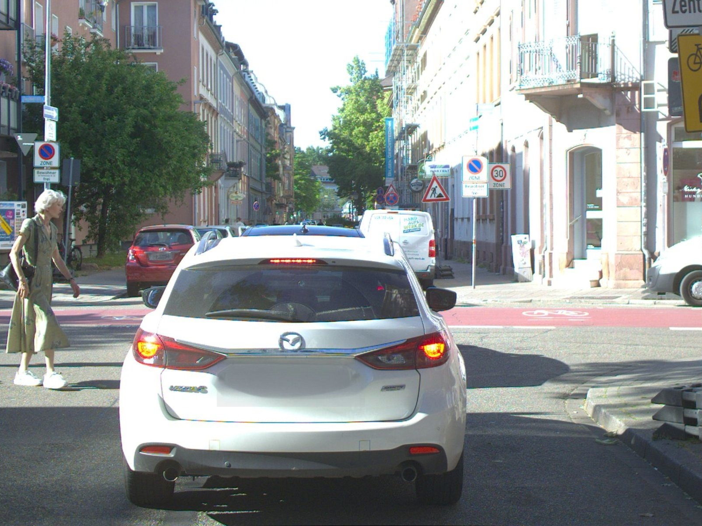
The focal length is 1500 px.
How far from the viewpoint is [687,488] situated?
8866 millimetres

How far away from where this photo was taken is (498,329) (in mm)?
20211

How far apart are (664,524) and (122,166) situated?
37968 mm

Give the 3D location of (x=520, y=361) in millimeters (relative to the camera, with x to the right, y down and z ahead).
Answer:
(1816, 1052, 16131)

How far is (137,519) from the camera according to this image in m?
7.74

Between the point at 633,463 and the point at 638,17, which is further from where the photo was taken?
the point at 638,17

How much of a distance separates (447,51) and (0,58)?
99.2ft

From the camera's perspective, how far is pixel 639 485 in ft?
29.5

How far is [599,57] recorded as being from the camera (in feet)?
107

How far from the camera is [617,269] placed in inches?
1244

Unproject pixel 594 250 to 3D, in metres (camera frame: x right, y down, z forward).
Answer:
(5.31, -0.27, 32.70)

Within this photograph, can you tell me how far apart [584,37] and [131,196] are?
2514 cm

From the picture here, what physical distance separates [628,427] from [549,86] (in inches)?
844

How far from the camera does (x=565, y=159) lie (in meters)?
32.8

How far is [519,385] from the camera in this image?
14.0 meters

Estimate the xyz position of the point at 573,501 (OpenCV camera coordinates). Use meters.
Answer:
(1.25, 1.33, 8.44)

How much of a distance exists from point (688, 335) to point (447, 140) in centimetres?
5316

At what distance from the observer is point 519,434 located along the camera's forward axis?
11025mm

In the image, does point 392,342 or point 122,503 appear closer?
point 392,342

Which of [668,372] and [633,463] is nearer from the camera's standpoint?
[633,463]

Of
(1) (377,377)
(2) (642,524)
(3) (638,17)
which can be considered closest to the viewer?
(1) (377,377)

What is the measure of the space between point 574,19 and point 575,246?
16.0 feet

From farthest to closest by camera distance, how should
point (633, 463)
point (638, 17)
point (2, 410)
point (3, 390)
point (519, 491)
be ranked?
1. point (638, 17)
2. point (3, 390)
3. point (2, 410)
4. point (633, 463)
5. point (519, 491)
